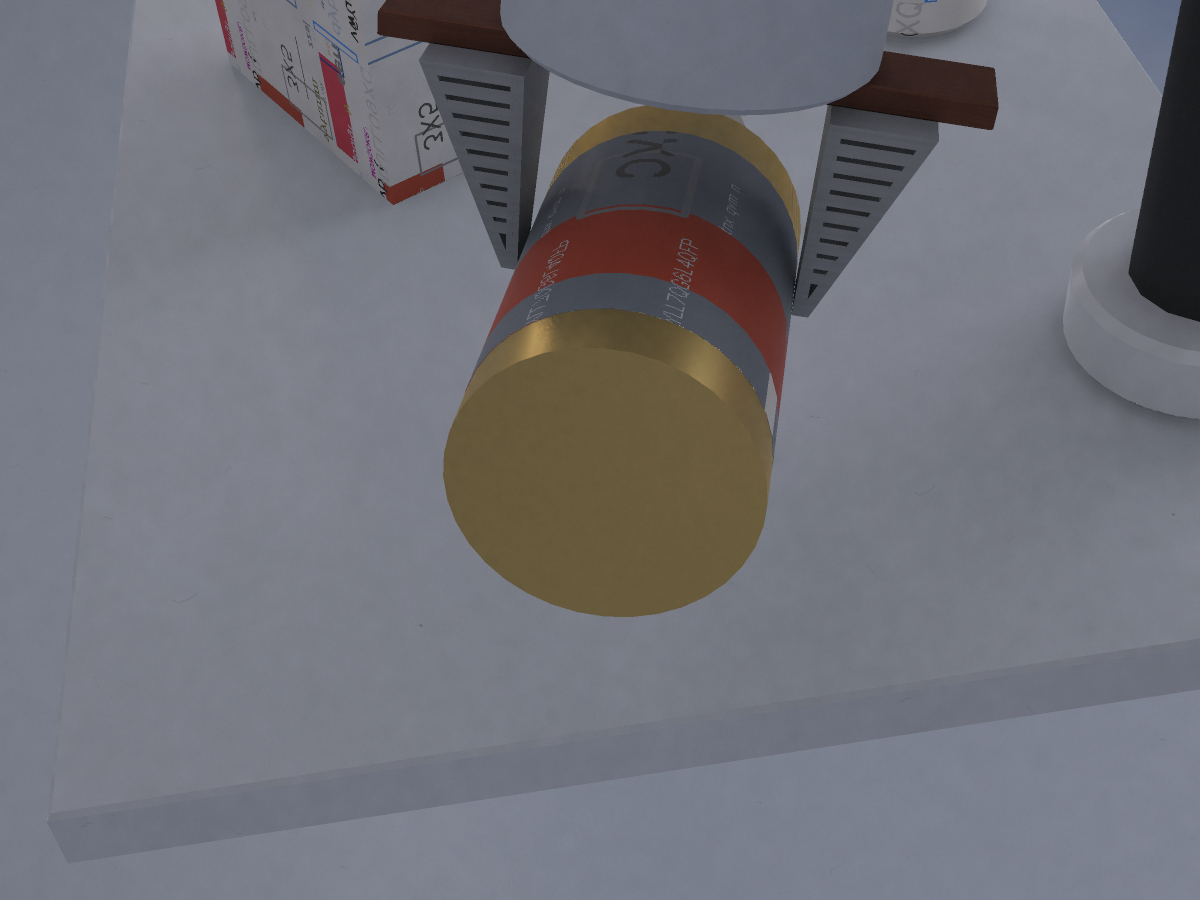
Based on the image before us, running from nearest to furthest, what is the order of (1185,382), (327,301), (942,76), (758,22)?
(758,22) → (942,76) → (1185,382) → (327,301)

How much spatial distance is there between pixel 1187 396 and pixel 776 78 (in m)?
0.39

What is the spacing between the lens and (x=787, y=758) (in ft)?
5.25

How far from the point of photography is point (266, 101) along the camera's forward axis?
2.938 ft

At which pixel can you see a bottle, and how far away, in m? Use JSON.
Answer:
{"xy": [634, 370], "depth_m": 0.324}

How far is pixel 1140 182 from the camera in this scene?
0.80 m

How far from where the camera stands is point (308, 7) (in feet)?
2.61

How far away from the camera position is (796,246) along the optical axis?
41.4 cm

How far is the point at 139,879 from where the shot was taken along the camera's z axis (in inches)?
60.96

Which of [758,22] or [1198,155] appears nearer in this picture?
[758,22]

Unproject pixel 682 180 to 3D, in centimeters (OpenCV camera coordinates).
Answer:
(1.8, -6.0, 38.4)

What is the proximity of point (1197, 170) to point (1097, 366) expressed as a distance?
0.313ft

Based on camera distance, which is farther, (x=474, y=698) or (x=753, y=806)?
(x=753, y=806)

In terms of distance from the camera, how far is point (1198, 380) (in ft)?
2.19

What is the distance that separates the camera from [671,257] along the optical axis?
0.35 meters

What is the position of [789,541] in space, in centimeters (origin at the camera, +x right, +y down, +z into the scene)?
(7.2, 3.5, 65.4)

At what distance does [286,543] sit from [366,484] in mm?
42

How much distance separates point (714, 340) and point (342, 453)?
389 mm
